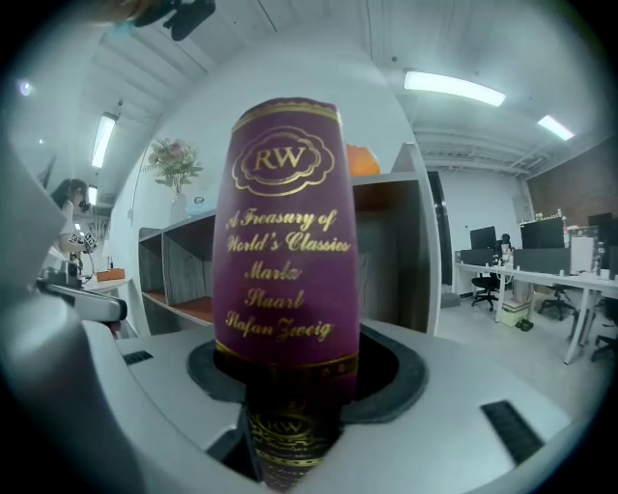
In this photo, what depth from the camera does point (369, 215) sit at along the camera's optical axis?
0.282 meters

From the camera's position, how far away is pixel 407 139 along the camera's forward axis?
10.28 inches

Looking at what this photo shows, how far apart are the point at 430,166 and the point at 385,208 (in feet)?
11.890

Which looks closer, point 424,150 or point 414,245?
point 414,245

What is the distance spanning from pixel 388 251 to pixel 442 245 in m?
3.447

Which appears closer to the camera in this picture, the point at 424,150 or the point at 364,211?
the point at 364,211

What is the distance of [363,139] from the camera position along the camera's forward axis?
0.959 feet

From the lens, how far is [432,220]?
14.2 cm

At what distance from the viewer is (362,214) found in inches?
11.21

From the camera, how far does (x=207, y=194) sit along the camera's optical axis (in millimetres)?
434

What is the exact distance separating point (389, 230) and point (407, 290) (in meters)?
0.122

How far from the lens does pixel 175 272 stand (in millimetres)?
328

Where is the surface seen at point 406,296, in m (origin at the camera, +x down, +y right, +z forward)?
(0.091, 0.171, 0.222)

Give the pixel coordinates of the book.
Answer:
(285,260)

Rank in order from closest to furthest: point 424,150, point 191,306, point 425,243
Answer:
point 425,243 < point 191,306 < point 424,150

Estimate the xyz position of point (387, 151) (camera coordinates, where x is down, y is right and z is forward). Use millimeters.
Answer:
(-213, 179, 276)

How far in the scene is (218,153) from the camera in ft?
1.420

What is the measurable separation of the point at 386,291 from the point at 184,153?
666 millimetres
